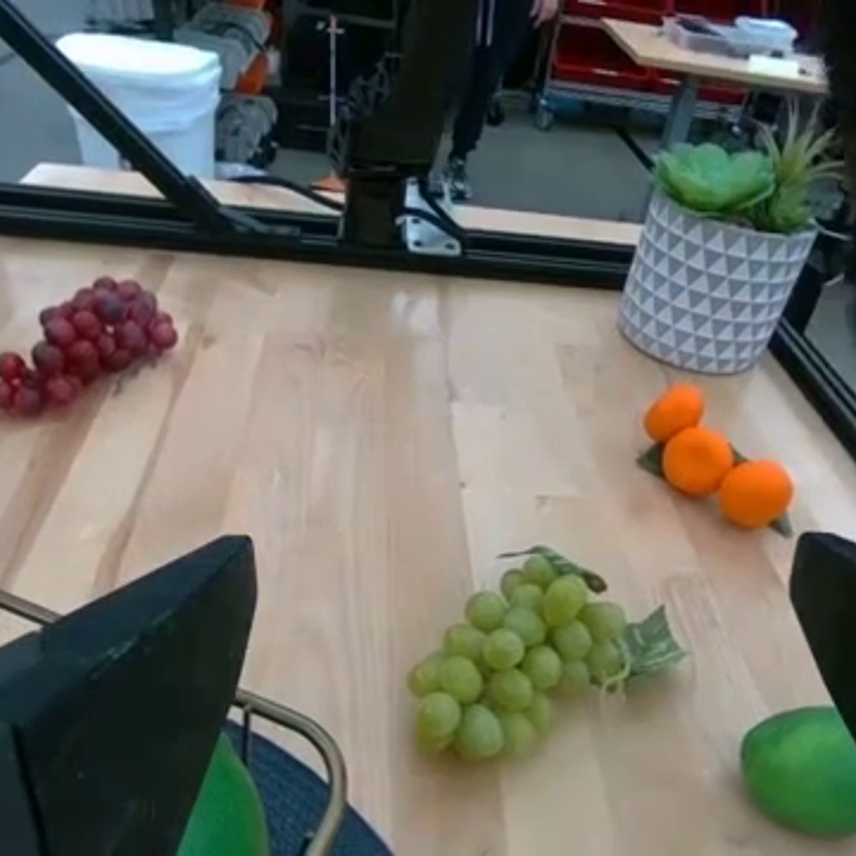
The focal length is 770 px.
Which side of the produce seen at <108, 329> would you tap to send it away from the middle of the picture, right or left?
Right

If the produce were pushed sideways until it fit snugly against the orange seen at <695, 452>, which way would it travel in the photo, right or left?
Right

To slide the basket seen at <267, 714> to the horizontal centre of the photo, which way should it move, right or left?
Right

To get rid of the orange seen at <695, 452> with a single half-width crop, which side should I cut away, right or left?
Right

